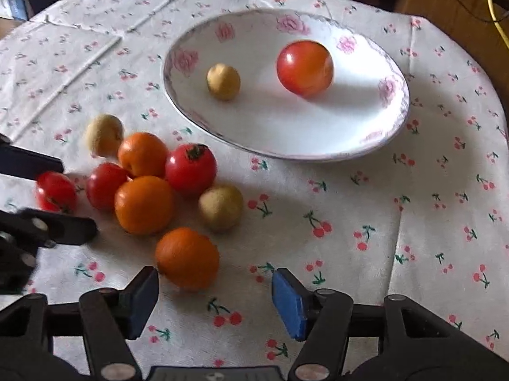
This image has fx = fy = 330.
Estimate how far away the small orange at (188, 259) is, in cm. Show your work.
Physical size ≈ 3.2 cm
Edges: (156, 245), (217, 273)
Size in the image = √((217 − 156)² + (273 − 245)²) = 67 px
Distance = focal length × physical size / size in the image = 330 × 3.2 / 67 = 15.8 cm
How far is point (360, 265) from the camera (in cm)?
17.1
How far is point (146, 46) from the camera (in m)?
0.294
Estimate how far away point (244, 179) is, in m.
0.207
